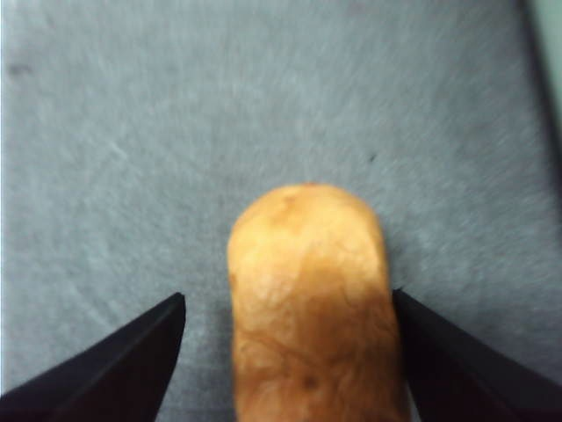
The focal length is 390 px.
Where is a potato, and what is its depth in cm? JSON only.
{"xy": [317, 338], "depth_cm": 9.6}
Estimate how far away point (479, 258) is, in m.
0.158
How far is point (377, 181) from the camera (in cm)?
16.0
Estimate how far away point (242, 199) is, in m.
0.154
